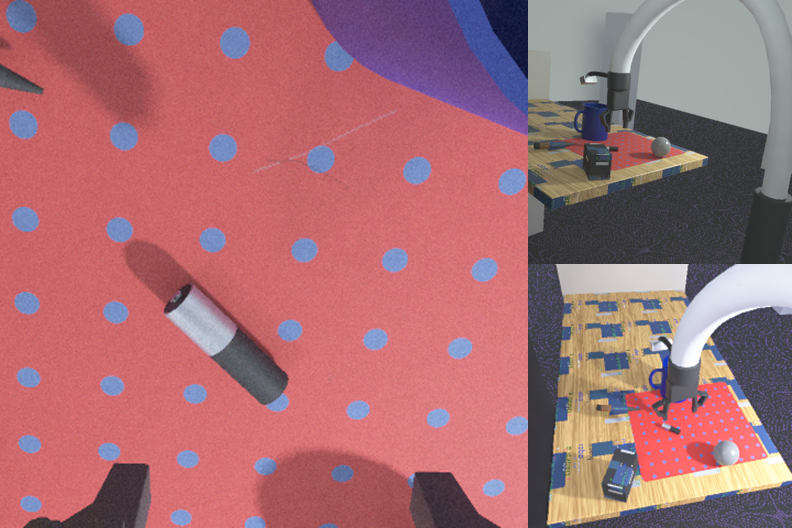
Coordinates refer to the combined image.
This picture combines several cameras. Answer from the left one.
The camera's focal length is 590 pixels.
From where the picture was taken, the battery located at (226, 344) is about 197 millimetres away.
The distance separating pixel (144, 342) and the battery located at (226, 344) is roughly 34 millimetres.
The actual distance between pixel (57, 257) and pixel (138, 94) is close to 62 millimetres.
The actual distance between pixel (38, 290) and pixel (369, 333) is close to 118 millimetres.
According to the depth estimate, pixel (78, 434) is 226 millimetres from the camera.
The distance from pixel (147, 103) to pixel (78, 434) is 131 millimetres.
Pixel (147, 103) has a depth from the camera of 179 millimetres.
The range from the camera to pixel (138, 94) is 177 millimetres.
